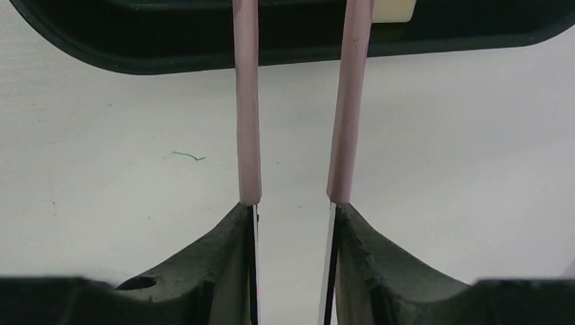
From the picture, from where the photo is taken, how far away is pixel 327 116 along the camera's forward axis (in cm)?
21.9

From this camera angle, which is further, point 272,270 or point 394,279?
point 272,270

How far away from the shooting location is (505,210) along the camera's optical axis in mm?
342

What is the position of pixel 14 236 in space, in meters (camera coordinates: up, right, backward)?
(-0.039, -0.143, -0.219)

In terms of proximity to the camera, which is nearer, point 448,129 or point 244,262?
point 244,262

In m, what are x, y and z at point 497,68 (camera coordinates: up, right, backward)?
(0.053, 0.118, -0.228)

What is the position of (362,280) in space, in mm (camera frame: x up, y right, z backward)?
(-22, 14, -78)

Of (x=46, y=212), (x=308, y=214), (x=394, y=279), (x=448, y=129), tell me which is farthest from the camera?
(x=308, y=214)

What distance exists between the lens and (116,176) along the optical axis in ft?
0.69

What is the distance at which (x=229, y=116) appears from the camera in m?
0.20

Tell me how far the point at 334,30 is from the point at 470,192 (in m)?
0.20

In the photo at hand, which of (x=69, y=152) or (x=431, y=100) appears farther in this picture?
(x=431, y=100)

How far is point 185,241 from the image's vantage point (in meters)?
0.26

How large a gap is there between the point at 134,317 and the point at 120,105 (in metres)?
0.15

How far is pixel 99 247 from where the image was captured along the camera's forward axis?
0.792 ft

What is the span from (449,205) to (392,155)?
8.9 cm

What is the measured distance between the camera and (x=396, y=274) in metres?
0.08

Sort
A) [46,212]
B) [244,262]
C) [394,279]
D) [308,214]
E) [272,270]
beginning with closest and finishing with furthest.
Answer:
[394,279]
[244,262]
[46,212]
[308,214]
[272,270]

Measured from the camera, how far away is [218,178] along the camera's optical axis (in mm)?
230

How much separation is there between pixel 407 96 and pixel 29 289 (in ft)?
0.70

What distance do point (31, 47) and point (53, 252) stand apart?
127 mm

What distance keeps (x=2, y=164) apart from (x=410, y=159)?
220mm

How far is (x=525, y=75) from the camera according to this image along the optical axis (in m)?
0.24
